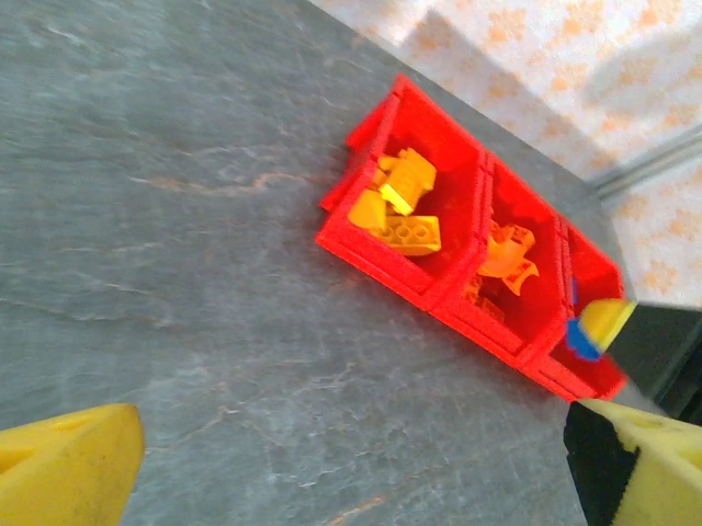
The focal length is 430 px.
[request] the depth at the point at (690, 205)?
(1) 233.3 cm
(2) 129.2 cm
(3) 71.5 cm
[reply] (3)
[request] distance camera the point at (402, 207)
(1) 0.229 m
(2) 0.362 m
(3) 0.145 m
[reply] (2)
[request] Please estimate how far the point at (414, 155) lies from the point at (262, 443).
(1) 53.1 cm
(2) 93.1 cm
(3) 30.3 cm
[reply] (3)
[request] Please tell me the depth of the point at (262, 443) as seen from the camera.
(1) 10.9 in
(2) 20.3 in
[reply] (1)
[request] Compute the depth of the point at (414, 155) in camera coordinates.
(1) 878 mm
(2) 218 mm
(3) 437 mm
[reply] (3)
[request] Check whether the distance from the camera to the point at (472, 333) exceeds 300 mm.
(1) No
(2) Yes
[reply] (2)
